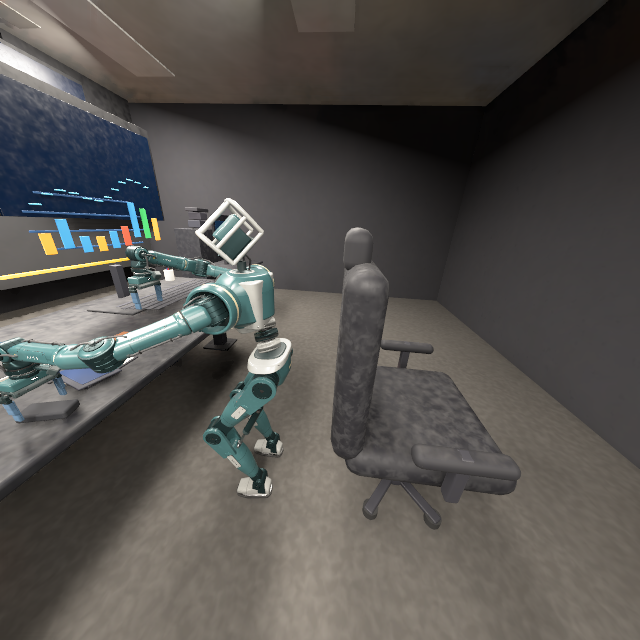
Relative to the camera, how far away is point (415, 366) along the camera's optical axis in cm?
258.9

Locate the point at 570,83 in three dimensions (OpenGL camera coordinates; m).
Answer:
(2.508, 2.368, -2.301)

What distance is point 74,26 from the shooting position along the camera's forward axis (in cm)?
256.2

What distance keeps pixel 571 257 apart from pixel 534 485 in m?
2.033

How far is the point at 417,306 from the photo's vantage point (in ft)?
15.144

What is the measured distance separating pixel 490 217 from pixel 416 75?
2.187 meters

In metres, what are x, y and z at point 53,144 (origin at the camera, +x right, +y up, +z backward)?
(-1.596, 1.051, -1.376)

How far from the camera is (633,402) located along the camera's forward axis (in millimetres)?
1614

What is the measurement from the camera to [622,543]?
1.169 metres

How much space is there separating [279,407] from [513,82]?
5.131m

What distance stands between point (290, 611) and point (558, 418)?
2.405 metres

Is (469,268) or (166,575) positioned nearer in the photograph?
(166,575)

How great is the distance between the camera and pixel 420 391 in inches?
49.95

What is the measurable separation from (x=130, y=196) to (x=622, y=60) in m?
4.153

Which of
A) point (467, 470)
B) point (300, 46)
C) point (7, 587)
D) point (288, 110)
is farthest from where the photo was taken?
point (288, 110)

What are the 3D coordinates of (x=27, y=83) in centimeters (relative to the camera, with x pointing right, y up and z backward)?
(-159.6, 129.0, -125.3)

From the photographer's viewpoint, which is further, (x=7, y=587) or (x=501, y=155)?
(x=501, y=155)

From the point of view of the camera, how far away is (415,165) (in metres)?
4.177

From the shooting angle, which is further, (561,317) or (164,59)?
(164,59)

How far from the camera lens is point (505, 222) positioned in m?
3.071

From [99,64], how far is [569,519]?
6759 mm

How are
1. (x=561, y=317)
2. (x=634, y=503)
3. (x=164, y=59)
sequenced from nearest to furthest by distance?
(x=634, y=503) → (x=561, y=317) → (x=164, y=59)

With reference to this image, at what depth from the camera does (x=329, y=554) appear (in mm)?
1076
